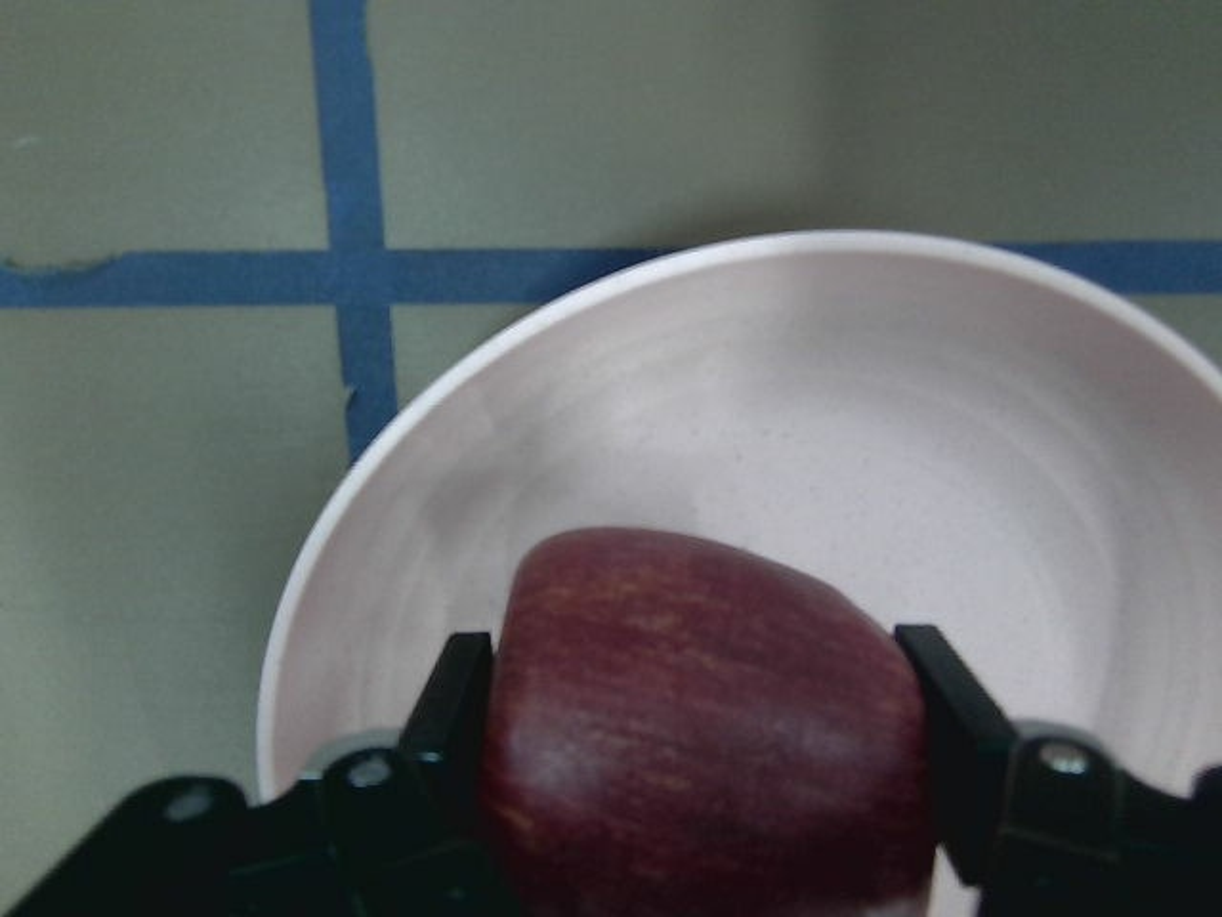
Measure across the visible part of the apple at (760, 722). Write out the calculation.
Actual size ≈ 5.8 cm
Endpoints: (487, 722), (923, 722)
Size in pixels = 923 - 487 = 436 px
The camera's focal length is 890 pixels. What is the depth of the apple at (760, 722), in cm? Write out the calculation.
Depth = focal length * actual size / size in pixels = 890 * 5.8 / 436 = 11.8 cm
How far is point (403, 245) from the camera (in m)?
0.16
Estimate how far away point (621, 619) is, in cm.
12.0
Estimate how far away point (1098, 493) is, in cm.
16.8
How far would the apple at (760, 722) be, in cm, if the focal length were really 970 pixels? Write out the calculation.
Depth = focal length * actual size / size in pixels = 970 * 5.8 / 436 = 12.9 cm
